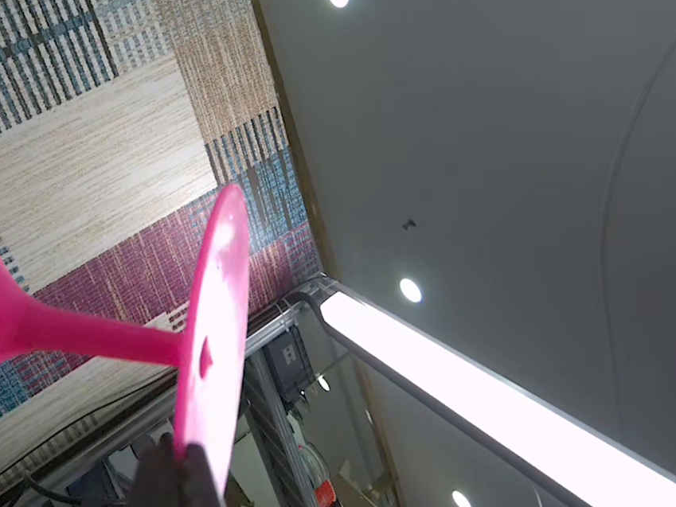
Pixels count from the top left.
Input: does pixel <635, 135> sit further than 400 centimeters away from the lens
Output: no
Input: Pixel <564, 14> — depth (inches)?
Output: 65.2 inches
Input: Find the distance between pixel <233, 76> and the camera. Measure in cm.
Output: 73.4 centimeters
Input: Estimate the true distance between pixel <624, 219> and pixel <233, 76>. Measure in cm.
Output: 152.1 centimeters
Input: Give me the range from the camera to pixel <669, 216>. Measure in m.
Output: 1.831 meters
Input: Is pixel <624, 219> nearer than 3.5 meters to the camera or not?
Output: yes
